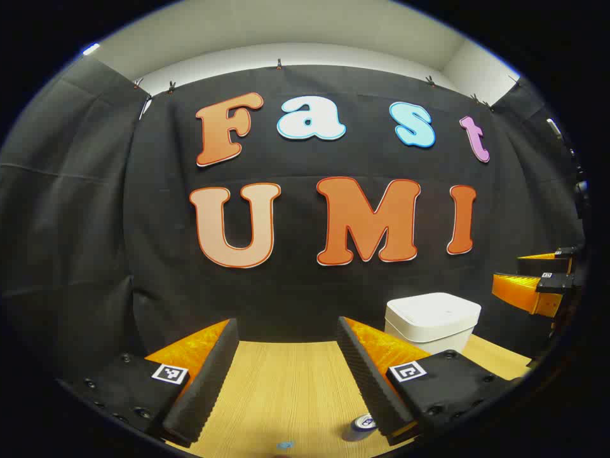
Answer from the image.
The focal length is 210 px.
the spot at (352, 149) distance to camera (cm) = 43.0
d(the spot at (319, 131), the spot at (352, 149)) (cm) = 9.0
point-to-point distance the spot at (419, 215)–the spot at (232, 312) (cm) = 54.0
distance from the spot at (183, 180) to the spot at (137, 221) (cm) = 19.0
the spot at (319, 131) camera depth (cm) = 41.6
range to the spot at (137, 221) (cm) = 41.4
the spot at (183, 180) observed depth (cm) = 43.6
